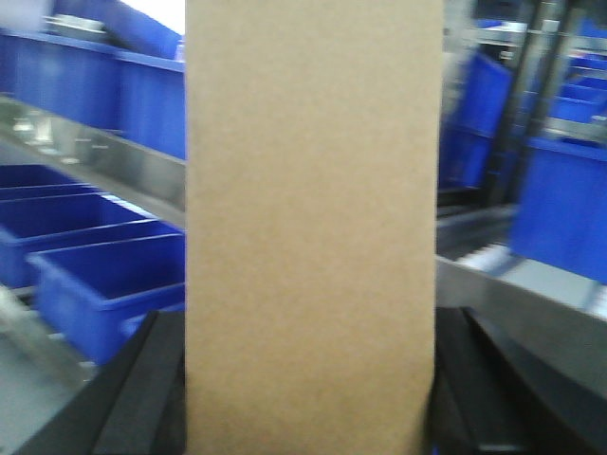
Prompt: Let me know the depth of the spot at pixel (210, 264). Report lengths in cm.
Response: Close to 9.7 cm.

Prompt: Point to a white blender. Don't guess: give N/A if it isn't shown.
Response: N/A

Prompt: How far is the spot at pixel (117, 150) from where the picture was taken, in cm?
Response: 88.7 cm.

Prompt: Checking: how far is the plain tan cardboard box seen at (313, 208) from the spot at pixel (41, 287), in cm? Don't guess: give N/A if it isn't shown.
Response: It comes to 132.2 cm.

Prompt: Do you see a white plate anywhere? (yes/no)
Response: no

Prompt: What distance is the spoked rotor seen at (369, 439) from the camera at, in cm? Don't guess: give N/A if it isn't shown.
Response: N/A

